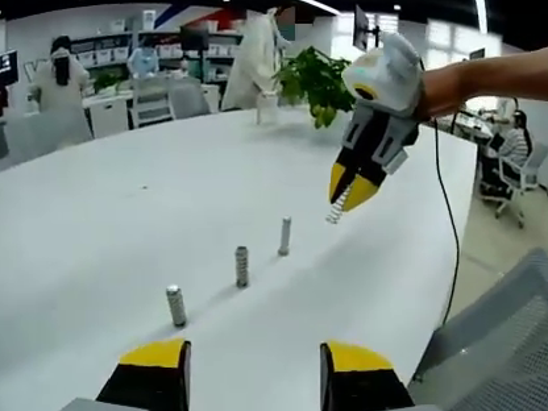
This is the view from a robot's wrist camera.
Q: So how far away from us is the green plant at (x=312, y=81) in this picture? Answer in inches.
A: The depth is 32.9 in.
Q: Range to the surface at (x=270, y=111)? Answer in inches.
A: 42.7 in from the camera.
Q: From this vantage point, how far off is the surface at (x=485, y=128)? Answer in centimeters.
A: Estimated at 246.8 cm.
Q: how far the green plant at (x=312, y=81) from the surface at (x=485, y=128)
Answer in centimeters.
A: About 289.8 cm, straight-line.
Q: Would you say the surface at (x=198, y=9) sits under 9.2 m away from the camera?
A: yes
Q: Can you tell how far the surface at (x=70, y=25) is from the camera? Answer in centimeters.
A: Close to 334.0 cm.
